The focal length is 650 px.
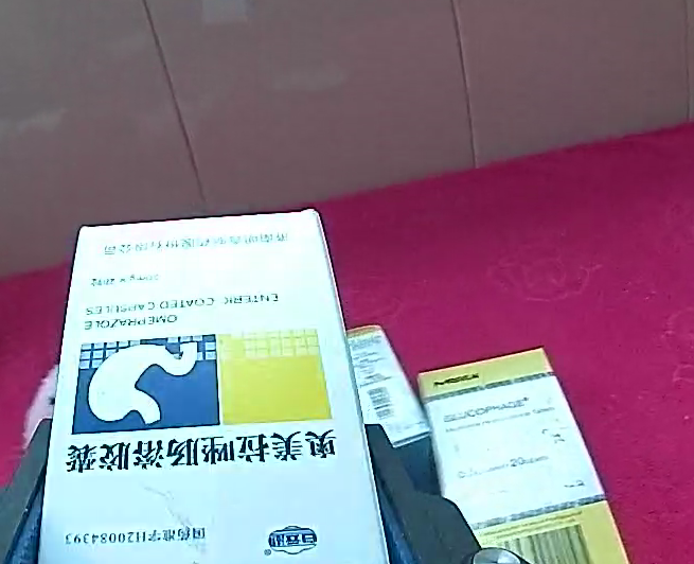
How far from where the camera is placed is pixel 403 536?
0.087 metres

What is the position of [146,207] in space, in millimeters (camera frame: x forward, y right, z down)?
(443, -140, -53)

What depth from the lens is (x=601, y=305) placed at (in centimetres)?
31.5

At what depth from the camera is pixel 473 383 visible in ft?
0.847

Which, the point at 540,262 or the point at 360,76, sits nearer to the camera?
the point at 540,262

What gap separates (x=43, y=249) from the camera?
446 mm

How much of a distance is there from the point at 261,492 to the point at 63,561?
0.030 metres

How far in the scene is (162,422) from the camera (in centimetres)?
9.6

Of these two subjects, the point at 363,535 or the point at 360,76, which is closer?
the point at 363,535

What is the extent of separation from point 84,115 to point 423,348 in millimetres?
269

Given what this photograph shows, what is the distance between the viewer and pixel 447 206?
1.393 ft

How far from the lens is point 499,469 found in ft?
0.725

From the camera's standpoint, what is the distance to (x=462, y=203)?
1.388ft

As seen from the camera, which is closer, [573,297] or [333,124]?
[573,297]

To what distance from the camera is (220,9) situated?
0.383m

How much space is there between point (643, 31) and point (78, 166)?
1.394 feet

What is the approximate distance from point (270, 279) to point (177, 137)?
33.2 centimetres

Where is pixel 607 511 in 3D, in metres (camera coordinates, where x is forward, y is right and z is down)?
(0.197, 0.090, 0.074)

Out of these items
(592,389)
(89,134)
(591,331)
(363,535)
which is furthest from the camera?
(89,134)

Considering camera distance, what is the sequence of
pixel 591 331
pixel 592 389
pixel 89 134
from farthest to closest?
pixel 89 134
pixel 591 331
pixel 592 389

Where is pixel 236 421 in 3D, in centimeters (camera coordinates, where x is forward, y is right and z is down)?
(9.7, -1.6, 2.1)

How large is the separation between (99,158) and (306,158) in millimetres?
143

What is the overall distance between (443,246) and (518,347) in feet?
0.323
